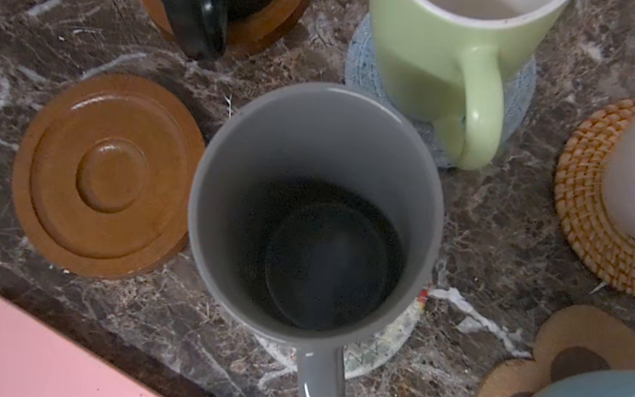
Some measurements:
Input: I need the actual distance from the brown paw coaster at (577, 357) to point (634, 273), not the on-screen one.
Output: roughly 0.054 m
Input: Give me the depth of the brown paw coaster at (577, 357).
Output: Roughly 0.246 m from the viewpoint.
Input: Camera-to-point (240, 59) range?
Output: It's roughly 0.305 m from the lens.
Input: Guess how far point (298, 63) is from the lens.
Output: It's about 0.303 m away.
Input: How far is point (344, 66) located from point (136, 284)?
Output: Around 0.167 m.
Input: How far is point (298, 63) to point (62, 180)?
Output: Roughly 0.148 m in a straight line.
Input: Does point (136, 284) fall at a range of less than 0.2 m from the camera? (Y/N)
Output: N.
